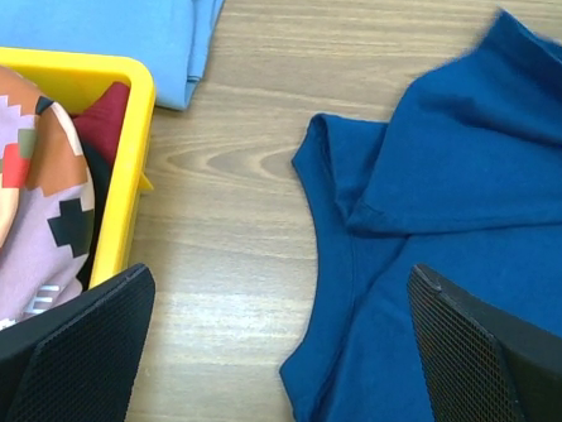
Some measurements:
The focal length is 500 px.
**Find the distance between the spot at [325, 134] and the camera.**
33.6 centimeters

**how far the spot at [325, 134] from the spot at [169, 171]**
10.8 centimeters

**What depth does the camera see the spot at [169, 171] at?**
33.7 centimeters

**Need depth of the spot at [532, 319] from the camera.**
30.0 centimeters

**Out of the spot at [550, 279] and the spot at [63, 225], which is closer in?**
the spot at [63, 225]

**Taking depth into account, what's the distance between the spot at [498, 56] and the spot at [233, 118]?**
19.2 centimeters

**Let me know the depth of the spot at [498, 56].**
34.2 centimeters

